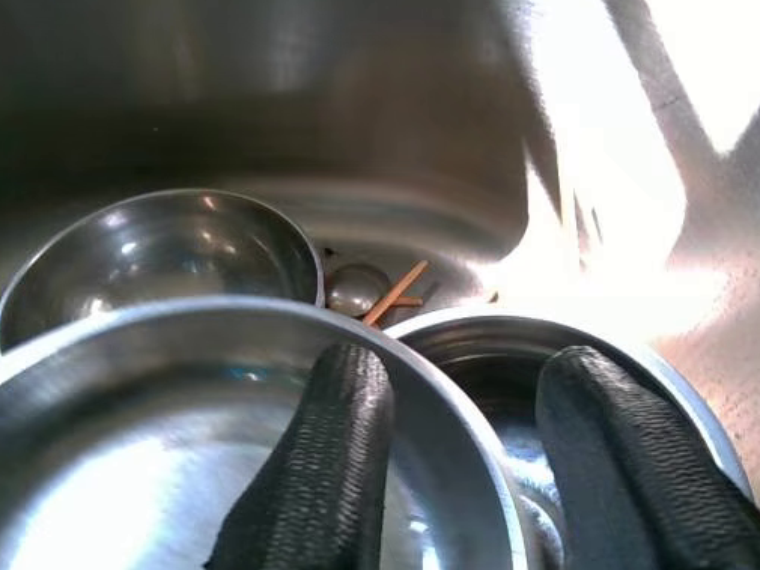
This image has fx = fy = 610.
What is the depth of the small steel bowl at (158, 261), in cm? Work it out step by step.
Actual size: about 15.0 cm
Endpoints: (9, 284), (305, 239)
Size in the image = sqrt((305 - 9)^2 + (284 - 239)^2) = 299 px
Distance = focal length * actual size / size in the image = 610 * 15.0 / 299 = 30.6 cm
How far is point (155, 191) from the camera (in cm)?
37.2
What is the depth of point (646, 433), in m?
0.073
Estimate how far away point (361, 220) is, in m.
0.391
